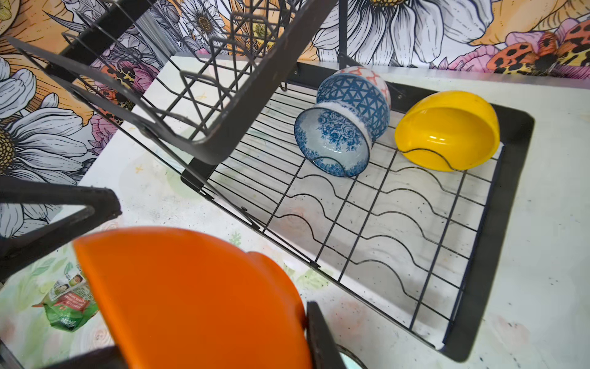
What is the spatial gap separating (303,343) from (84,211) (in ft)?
0.477

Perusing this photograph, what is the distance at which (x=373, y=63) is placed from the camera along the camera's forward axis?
1.467 feet

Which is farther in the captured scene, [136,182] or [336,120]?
[136,182]

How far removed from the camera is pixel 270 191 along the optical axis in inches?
14.27

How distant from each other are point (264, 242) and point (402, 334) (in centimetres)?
21.7

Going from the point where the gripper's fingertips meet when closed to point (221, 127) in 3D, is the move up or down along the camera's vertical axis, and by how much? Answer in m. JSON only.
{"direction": "up", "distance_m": 0.081}

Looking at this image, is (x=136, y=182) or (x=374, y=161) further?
(x=136, y=182)

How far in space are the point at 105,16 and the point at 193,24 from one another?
44.9cm

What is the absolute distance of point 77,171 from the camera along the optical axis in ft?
1.759

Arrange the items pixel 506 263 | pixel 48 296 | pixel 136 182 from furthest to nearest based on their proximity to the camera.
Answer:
1. pixel 136 182
2. pixel 48 296
3. pixel 506 263

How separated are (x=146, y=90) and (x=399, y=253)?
0.787 metres

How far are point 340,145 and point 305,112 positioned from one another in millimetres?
86

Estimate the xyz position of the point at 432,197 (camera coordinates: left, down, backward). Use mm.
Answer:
(-201, 3, -288)

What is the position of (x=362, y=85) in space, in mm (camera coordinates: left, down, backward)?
(-94, -131, -263)

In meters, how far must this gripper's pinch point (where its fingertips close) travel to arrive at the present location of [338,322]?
0.218

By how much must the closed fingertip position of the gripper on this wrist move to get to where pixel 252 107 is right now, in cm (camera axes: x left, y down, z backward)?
(1.8, -9.4, -1.5)

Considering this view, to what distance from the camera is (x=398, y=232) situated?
28.8cm

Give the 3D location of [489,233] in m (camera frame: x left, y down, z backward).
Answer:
(-0.227, 0.040, -0.233)

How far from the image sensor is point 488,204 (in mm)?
260

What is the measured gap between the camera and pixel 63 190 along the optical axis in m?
0.111

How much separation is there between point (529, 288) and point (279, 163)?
1.202 feet

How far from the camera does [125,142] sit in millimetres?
511

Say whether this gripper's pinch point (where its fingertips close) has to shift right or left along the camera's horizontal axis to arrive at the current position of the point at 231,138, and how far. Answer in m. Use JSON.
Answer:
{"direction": "left", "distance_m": 0.029}

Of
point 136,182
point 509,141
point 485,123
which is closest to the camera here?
point 485,123

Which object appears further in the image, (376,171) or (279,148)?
(279,148)

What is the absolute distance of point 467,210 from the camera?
0.887 ft

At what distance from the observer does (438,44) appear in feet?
1.227
